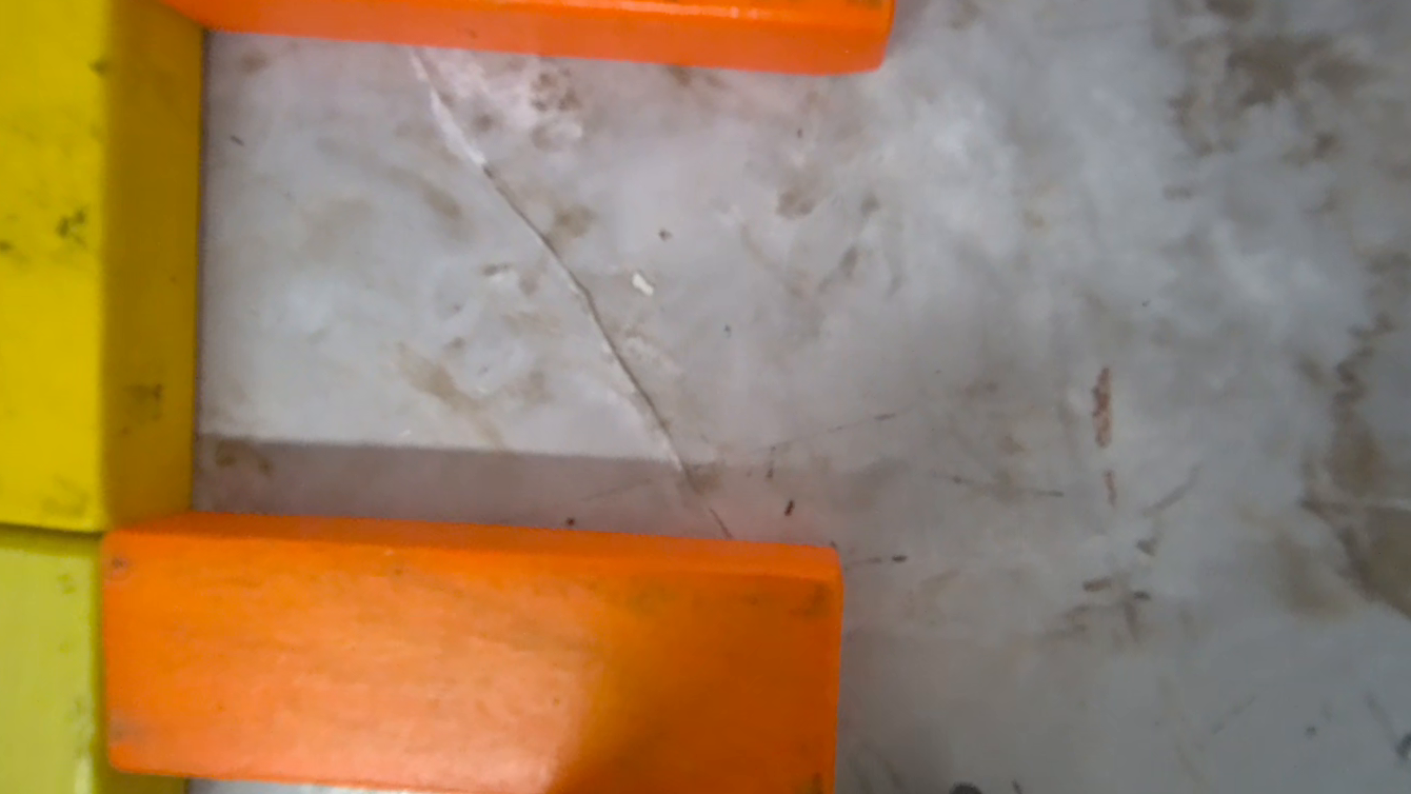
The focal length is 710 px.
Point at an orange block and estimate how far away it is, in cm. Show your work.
Position in the image: (370, 653)
Opposite edges: (103, 641), (837, 689)
Size in pixels = sqrt((837 - 103)^2 + (689 - 641)^2) = 736 px
Physical size: about 8.8 cm
Distance from the camera = focal length * physical size / size in pixels = 710 * 8.8 / 736 = 8.5 cm
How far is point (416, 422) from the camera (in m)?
0.096
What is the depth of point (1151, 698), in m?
0.094
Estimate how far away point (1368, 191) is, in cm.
8.9
